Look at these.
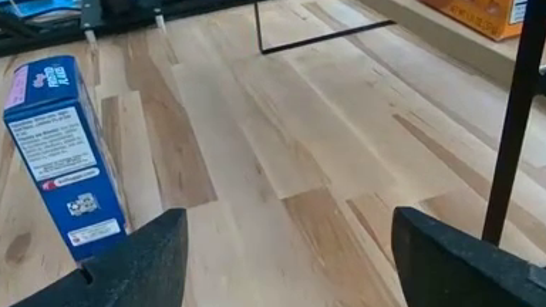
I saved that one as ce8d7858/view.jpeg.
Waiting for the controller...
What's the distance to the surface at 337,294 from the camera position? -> 28.0 centimeters
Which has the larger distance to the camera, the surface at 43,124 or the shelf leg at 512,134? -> The surface at 43,124
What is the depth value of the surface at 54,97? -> 25.9 centimeters
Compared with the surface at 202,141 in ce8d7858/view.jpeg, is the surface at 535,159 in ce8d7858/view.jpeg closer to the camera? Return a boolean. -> True
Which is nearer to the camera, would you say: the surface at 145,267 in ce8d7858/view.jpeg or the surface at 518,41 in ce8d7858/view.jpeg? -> The surface at 145,267 in ce8d7858/view.jpeg
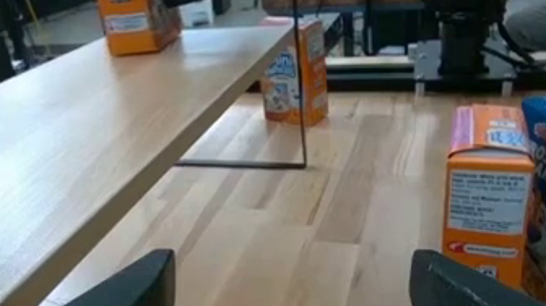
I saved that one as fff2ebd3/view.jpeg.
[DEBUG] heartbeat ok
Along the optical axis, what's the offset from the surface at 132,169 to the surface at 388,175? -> 28.4 centimeters
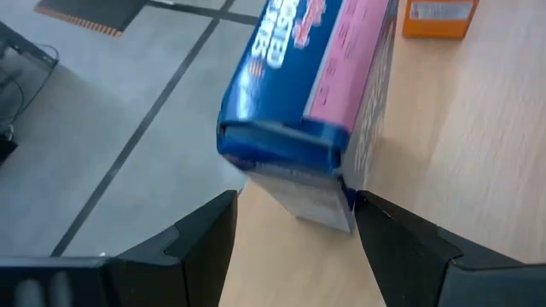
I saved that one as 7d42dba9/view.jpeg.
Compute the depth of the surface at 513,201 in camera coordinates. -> 15.1 centimeters
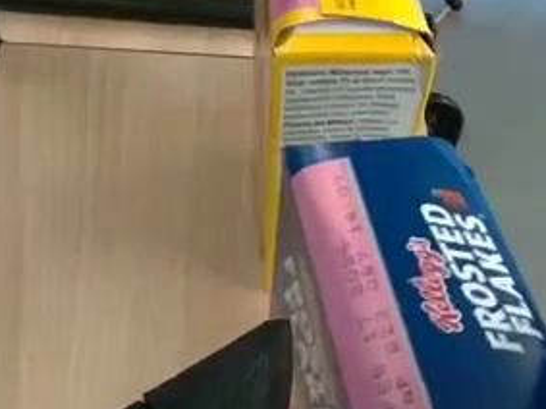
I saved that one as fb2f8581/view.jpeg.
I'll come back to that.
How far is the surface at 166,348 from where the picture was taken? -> 23.0 centimeters
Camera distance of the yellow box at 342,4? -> 14.7 centimeters
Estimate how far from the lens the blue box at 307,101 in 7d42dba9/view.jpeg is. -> 7.0 centimeters
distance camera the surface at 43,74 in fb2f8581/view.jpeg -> 30.6 centimeters
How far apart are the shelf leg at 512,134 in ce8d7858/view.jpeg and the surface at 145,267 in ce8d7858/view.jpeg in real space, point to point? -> 17.6 centimeters
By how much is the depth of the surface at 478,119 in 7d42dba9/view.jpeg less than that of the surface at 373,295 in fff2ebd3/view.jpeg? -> 18.7 centimeters
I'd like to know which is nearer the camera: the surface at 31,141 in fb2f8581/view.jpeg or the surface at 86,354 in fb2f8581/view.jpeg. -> The surface at 86,354 in fb2f8581/view.jpeg
